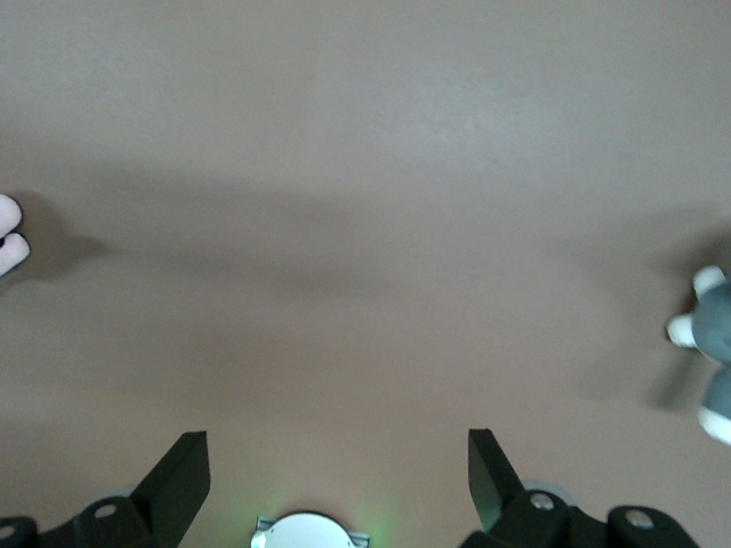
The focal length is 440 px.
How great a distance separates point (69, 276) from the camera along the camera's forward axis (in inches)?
24.42

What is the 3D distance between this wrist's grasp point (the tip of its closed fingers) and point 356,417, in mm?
522

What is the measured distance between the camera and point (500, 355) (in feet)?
2.061

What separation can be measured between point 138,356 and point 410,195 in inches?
18.09

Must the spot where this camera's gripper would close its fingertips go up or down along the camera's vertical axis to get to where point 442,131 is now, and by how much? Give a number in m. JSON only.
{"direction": "up", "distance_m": 0.240}

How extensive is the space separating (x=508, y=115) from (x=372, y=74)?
0.174 m

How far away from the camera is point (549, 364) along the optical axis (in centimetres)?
62.9

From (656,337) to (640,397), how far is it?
95 millimetres

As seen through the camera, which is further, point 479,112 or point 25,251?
point 25,251

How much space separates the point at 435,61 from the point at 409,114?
6.8 centimetres

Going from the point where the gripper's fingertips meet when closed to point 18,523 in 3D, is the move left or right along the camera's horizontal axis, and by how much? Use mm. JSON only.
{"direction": "left", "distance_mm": 67}

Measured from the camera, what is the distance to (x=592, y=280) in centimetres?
59.3

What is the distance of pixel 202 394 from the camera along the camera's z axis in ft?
2.174

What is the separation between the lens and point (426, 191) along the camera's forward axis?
0.571 m

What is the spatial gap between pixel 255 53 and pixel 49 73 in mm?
263

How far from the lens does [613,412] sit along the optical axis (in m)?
0.645

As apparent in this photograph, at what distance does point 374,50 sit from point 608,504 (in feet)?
2.450

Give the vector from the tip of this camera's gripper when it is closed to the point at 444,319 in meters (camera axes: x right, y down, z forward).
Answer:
(0.118, 0.001, 0.453)

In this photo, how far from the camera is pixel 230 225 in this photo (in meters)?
0.593

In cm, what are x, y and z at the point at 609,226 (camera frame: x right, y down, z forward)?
(31.5, -6.4, 57.3)

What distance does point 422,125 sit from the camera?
1.803 ft

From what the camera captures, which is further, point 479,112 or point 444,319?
point 444,319

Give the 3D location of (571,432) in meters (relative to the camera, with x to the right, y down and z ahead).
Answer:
(0.304, 0.234, 0.656)

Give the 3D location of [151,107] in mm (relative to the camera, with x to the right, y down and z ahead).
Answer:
(-275, -213, 556)

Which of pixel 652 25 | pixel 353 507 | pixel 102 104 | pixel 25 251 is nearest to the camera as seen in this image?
pixel 652 25

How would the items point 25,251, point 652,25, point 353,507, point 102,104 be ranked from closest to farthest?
1. point 652,25
2. point 102,104
3. point 25,251
4. point 353,507

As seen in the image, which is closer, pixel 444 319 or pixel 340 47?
pixel 340 47
